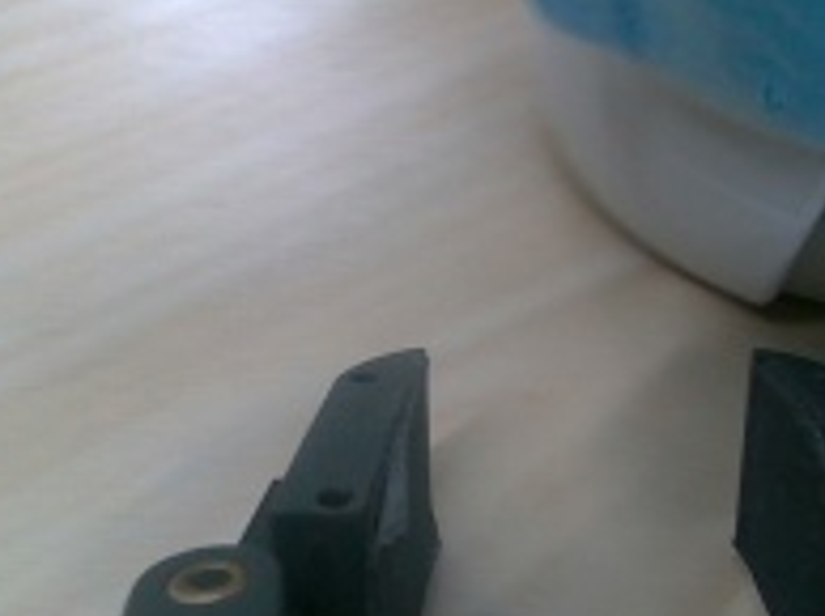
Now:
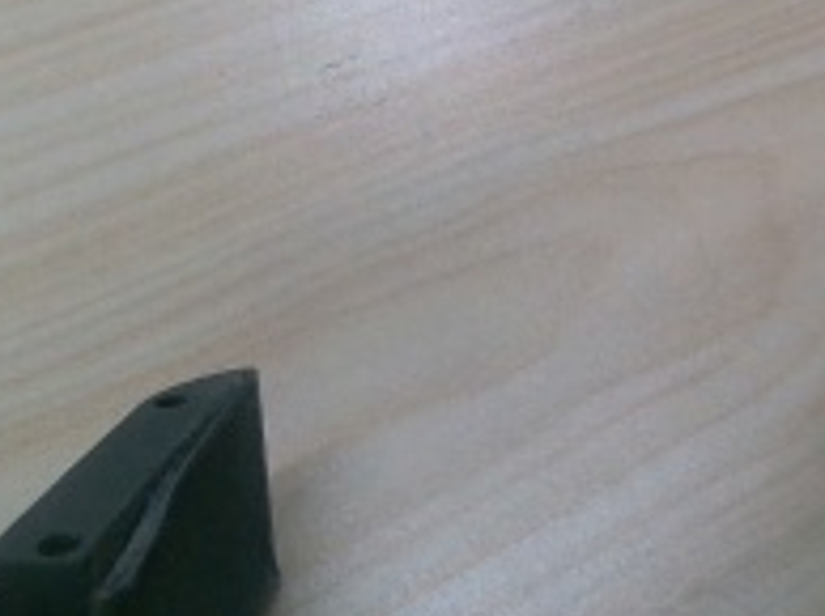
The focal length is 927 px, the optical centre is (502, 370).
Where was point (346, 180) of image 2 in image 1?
[50, 462]
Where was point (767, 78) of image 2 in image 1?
[528, 285]
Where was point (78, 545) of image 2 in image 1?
on the gripper
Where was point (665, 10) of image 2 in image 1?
[416, 211]
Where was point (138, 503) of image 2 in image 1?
on the gripper
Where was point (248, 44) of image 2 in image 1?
out of view
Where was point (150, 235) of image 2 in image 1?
out of view
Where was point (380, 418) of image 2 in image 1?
out of view
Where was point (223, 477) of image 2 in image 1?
on the gripper
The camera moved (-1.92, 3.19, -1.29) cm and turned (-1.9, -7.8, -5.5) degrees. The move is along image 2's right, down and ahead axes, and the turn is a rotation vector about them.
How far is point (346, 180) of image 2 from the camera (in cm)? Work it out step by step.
Match in image 1: (50, 462)
Lens distortion: small
With the camera's turn undone = (50, 462) rotated by (1.9, 7.8, 5.5) degrees = (193, 392)
Disparity in y = 392 - 180 = 212 px
Pixels from centre = 392 - 370 = 22 px
Depth = (focal length × move down - pixels from centre × move ahead) / disparity = (927 × 3.19 - 22 × (-1.29)) / 212 = (2957.13 - (-28.38)) / 212 = 2985.51 / 212 = 14.1 cm
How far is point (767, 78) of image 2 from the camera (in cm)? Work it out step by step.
Match in image 1: (528, 285)
Lens distortion: small
With the camera's turn undone = (528, 285) rotated by (1.9, 7.8, 5.5) degrees = (665, 262)
Disparity in y = 262 - 78 = 184 px
Pixels from centre = 262 - 370 = -108 px
Depth = (focal length × move down - pixels from centre × move ahead) / disparity = (927 × 3.19 - (-108) × (-1.29)) / 184 = (2957.13 - 139.32) / 184 = 2817.81 / 184 = 15.3 cm
